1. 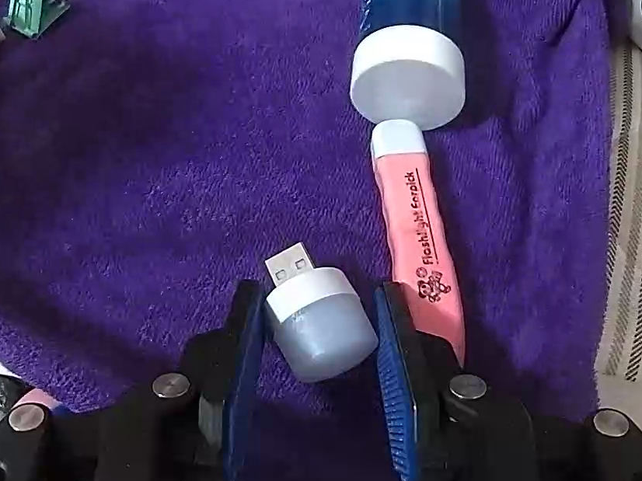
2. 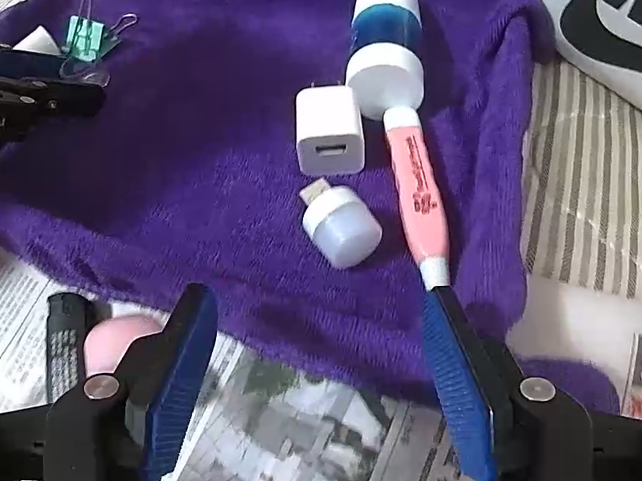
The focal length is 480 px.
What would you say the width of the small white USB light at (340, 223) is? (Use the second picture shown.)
Approximately 23 mm.

